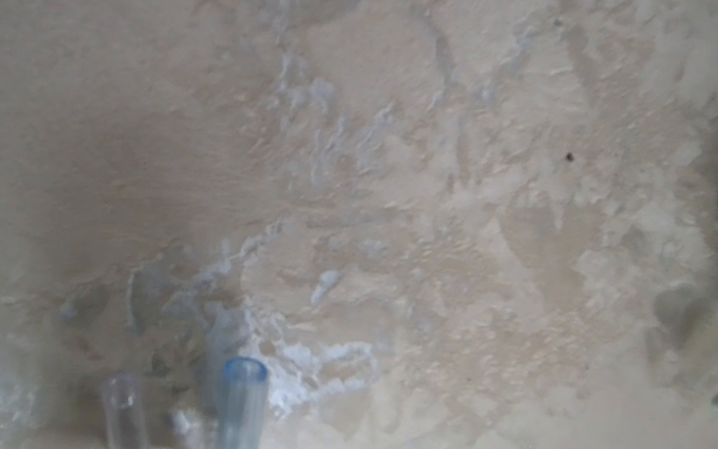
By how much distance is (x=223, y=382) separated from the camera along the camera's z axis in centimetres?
9.6

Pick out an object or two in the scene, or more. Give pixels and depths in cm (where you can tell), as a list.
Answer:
- blue-tinted cap [238,431]: 10.0 cm
- clear cap [129,444]

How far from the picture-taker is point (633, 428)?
0.168m

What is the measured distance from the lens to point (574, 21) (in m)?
0.127

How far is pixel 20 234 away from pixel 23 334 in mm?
19

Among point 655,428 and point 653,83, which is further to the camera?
point 655,428

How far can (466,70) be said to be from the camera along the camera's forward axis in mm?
114

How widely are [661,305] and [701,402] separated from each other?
0.044 meters

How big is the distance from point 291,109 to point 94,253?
0.050 metres

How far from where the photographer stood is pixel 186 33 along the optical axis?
0.082m

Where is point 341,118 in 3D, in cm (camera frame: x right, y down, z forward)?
(-0.5, -2.2, 10.0)

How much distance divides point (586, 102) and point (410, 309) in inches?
2.63

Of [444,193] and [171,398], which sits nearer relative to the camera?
[171,398]

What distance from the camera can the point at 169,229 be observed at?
0.085 metres

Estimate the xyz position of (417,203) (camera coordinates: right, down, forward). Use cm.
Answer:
(1.2, -0.5, 11.4)

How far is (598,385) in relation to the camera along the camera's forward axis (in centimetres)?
15.6

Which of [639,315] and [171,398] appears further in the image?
[639,315]

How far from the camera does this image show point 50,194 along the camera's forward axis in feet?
0.238
